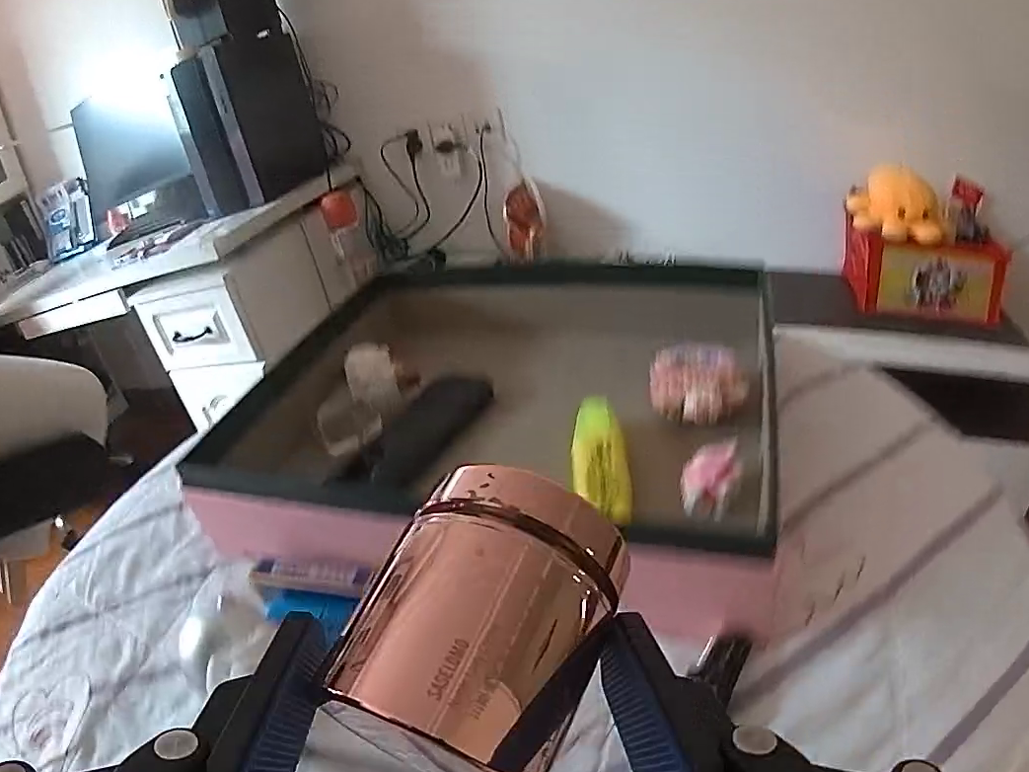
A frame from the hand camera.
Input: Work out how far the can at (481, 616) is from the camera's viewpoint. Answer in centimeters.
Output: 9.3 cm or so.
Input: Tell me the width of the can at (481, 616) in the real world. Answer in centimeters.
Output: Probably around 4.0 cm.
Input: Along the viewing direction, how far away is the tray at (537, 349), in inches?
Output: It's 16.1 in away.
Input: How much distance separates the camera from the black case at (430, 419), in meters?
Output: 0.350 m, roughly.
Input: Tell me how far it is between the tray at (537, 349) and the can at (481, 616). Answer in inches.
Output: The distance is about 13.3 in.
